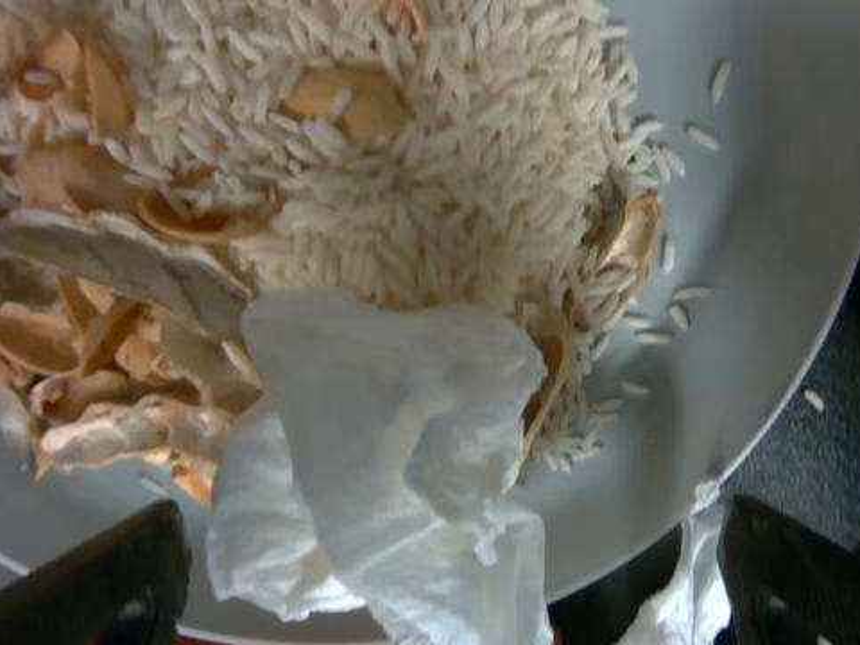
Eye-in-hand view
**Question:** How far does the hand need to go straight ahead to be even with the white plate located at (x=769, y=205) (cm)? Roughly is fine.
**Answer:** 3

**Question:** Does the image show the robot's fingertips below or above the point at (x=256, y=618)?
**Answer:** above

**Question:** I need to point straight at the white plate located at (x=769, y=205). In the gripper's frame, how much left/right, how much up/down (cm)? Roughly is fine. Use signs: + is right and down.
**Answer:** [6, -5]

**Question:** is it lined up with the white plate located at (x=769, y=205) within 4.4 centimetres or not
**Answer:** nope

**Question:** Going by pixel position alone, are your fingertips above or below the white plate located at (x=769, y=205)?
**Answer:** below

